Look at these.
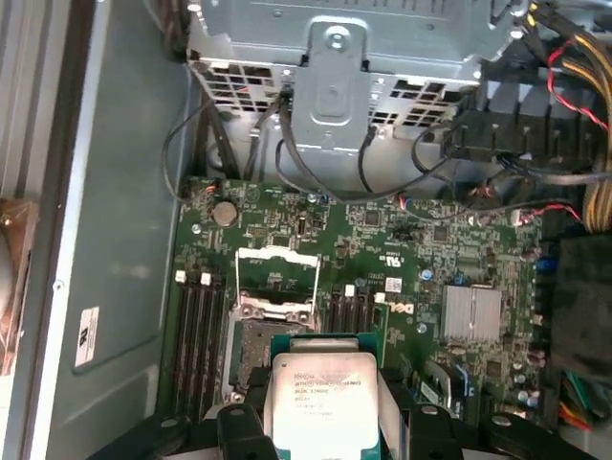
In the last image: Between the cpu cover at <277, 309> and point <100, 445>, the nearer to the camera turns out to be point <100, 445>.
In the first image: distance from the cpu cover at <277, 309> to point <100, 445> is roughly 0.147 metres
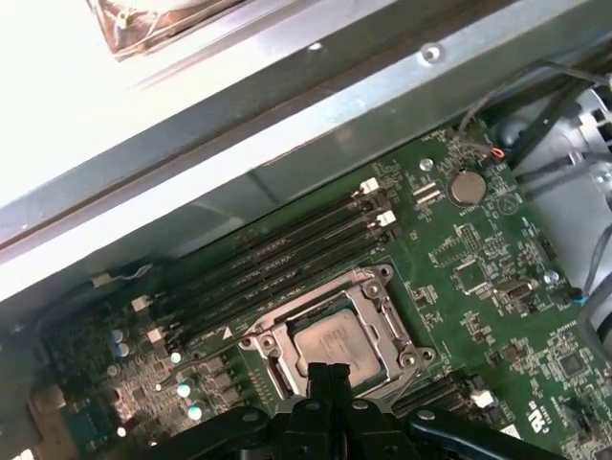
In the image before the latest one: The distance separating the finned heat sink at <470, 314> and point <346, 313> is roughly 0.099 metres.
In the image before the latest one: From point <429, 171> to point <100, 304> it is 0.251 metres.
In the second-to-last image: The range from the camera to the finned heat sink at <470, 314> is 0.302 metres.
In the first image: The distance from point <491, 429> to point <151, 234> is 0.245 metres.
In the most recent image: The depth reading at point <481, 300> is 0.227 metres.
